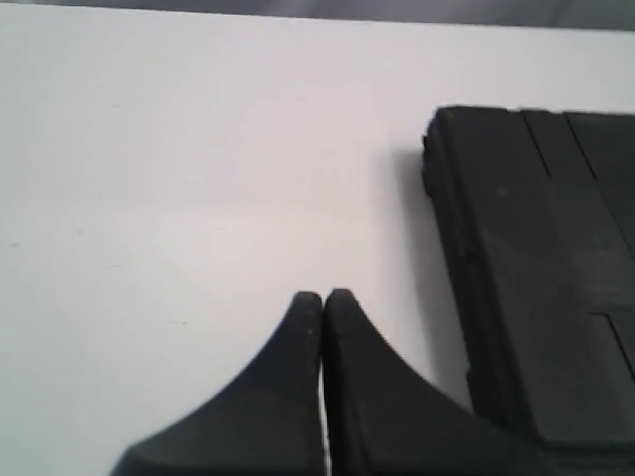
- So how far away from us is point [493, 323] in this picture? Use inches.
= 12.3
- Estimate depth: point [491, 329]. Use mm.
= 313
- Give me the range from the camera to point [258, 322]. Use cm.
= 35.7
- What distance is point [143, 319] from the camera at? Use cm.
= 35.3
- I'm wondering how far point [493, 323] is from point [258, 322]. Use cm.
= 15.2
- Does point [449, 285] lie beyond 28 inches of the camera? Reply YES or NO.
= NO
